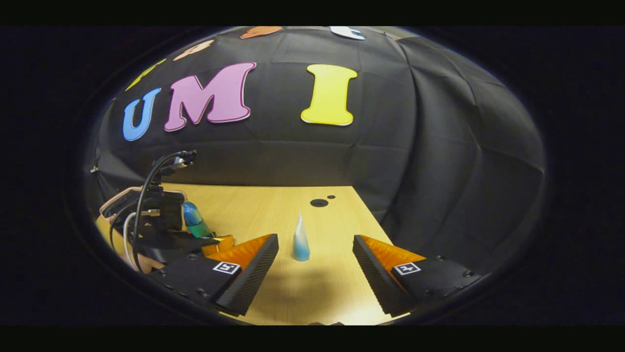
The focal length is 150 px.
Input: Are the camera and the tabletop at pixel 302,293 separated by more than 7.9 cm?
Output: Yes
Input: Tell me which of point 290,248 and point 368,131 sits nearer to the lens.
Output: Point 290,248
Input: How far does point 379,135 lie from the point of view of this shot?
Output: Approximately 45.8 cm
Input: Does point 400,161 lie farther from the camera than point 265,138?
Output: Yes
